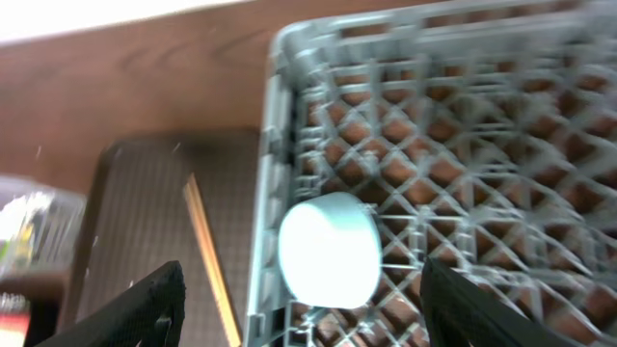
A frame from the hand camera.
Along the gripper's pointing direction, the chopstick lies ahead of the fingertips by 0.34 meters.
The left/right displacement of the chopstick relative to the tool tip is 0.17 meters left.
